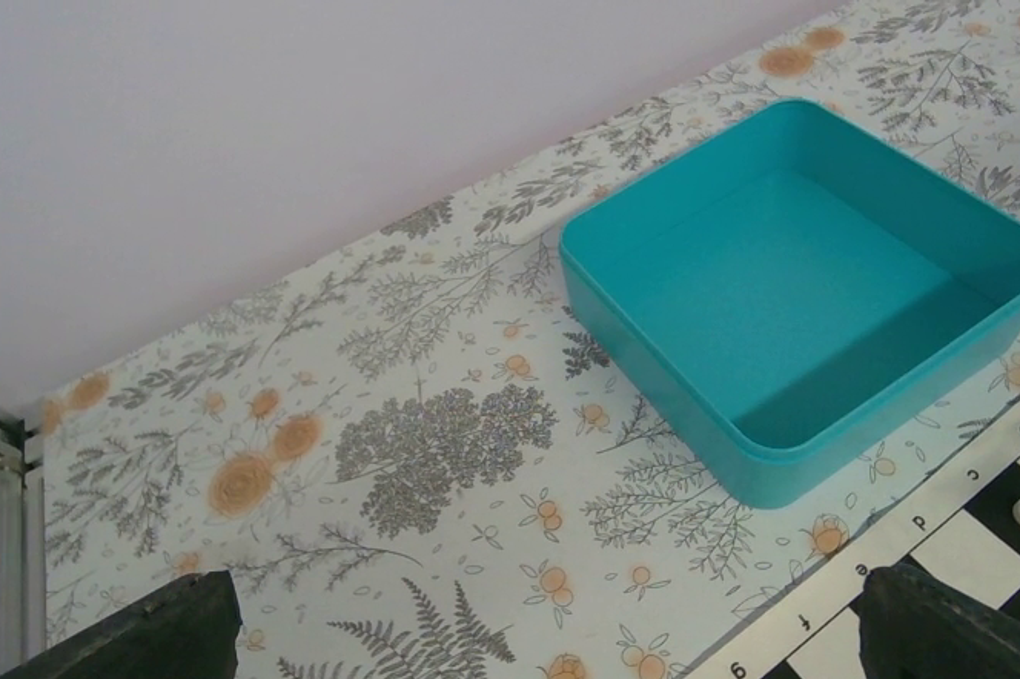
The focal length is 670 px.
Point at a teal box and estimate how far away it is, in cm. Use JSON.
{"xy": [804, 283], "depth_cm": 39.2}
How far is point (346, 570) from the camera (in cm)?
34.9
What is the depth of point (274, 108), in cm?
41.7
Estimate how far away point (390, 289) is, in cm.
45.8
